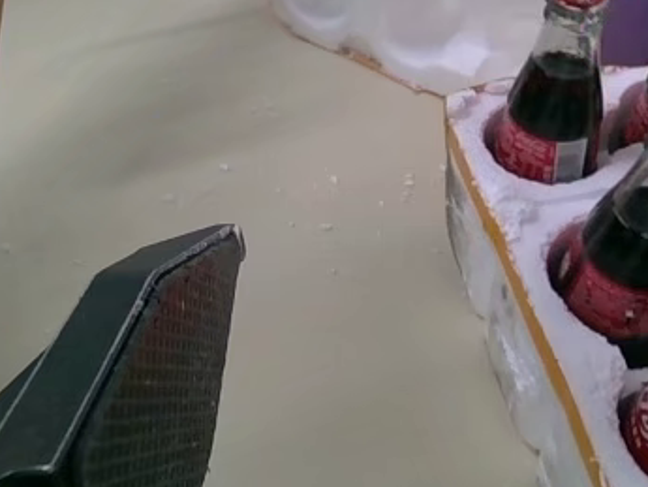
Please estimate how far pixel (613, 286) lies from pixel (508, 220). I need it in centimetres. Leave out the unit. 5.8
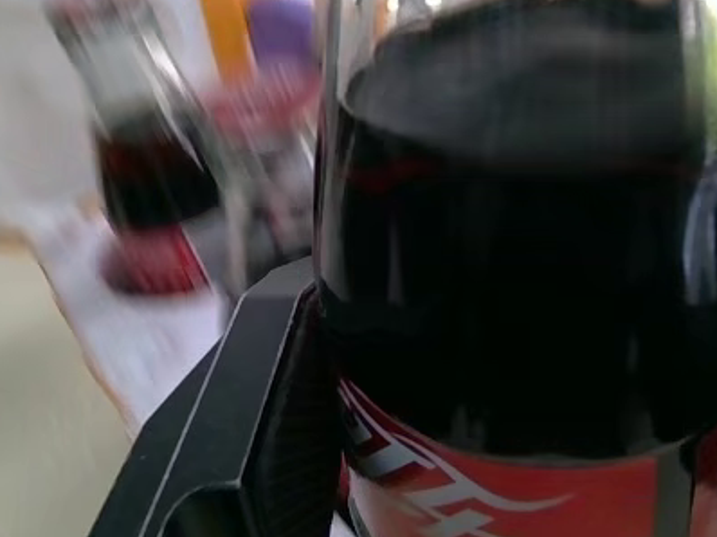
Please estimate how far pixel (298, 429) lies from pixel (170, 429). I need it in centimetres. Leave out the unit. 1.2
